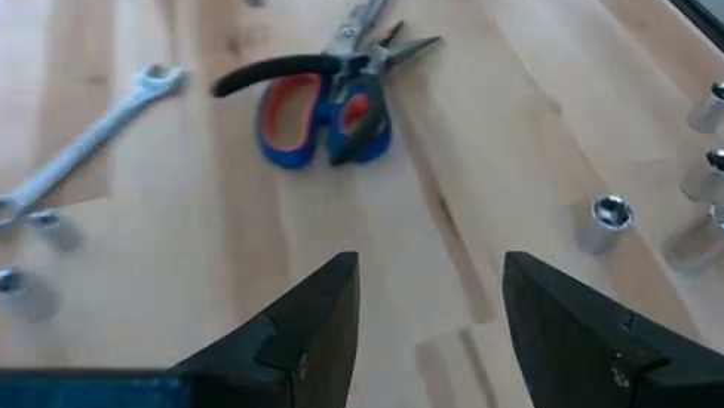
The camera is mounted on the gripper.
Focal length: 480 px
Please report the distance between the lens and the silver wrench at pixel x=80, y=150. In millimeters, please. Close to 286 mm.
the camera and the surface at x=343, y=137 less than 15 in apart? Yes
